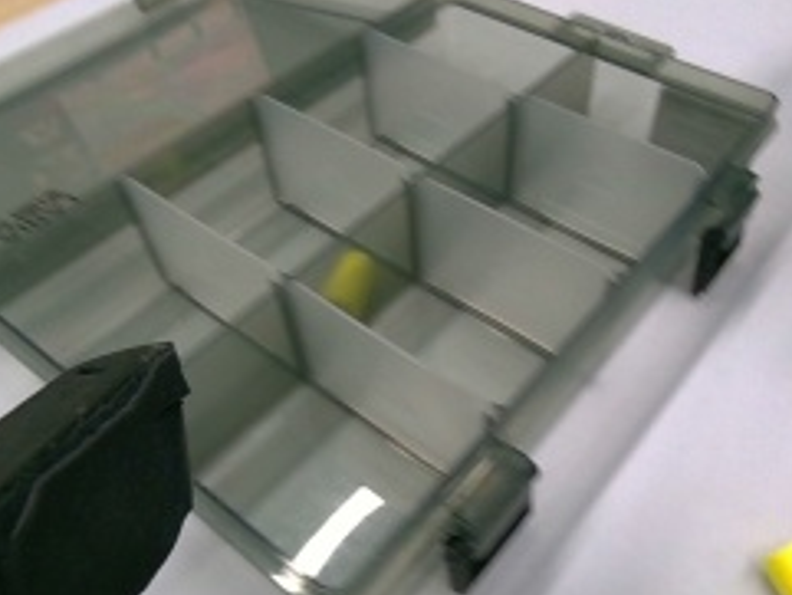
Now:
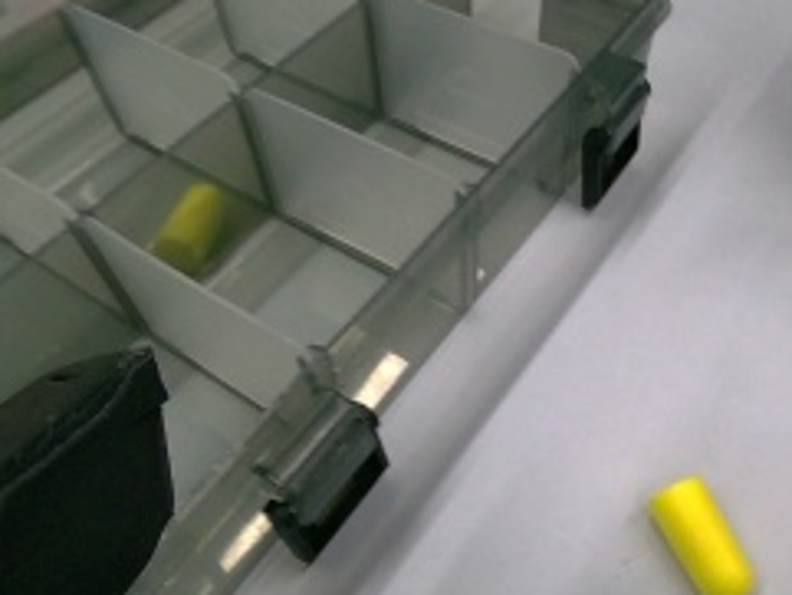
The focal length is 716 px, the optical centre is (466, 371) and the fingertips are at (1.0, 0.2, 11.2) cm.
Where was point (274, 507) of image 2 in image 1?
[455, 542]
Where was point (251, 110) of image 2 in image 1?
[419, 194]
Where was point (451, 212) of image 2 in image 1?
[603, 296]
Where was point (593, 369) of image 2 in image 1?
[705, 439]
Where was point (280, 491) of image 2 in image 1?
[462, 529]
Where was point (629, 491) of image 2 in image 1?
[742, 549]
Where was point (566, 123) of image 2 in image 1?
[690, 223]
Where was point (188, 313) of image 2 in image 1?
[371, 370]
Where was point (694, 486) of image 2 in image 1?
out of view
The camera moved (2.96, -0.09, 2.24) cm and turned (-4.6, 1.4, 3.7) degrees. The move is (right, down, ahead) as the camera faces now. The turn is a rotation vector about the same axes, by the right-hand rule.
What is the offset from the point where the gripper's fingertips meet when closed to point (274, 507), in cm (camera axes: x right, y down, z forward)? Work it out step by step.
Match in image 1: (455, 542)
Lens distortion: small
Corrected for the turn = (455, 542) rotated by (4.6, -1.4, -3.7) degrees = (447, 483)
Shift in x = 447 - 274 = 173 px
Pixels from centre = 447 - 466 = -19 px
Depth = (focal length * move right - pixels from centre * move ahead) / shift = (716 * 2.96 - (-19) * 2.24) / 173 = (2119.36 - (-42.56)) / 173 = 2161.92 / 173 = 12.5 cm
Right of the camera = (x - centre x) * depth / focal length = (274 - 466) * 12.5 / 716 = -3.4 cm
Down from the camera = (y - centre y) * depth / focal length = (507 - 371) * 12.5 / 716 = 2.4 cm
From the fingertips = (right, down, depth) - fingertips = (-3.4, 2.4, 12.5) - (1.0, 0.2, 11.2) = (-4.4, 2.2, 1.3) cm
Would the fingertips close on that exact spot? no
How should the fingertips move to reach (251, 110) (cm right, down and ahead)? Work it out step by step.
Match in image 1: (419, 194)
Lens distortion: small
Corrected for the turn = (419, 194) rotated by (4.6, -1.4, -3.7) degrees = (387, 135)
Shift in x = 387 - 251 = 136 px
Pixels from centre = 387 - 466 = -79 px
Depth = (focal length * move right - pixels from centre * move ahead) / shift = (716 * 2.96 - (-79) * 2.24) / 136 = (2119.36 - (-176.96)) / 136 = 2296.32 / 136 = 16.9 cm
Right of the camera = (x - centre x) * depth / focal length = (251 - 466) * 16.9 / 716 = -5.1 cm
Down from the camera = (y - centre y) * depth / focal length = (110 - 371) * 16.9 / 716 = -6.2 cm
From the fingertips = (right, down, depth) - fingertips = (-5.1, -6.2, 16.9) - (1.0, 0.2, 11.2) = (-6.1, -6.4, 5.7) cm
Would the fingertips close on that exact spot? no
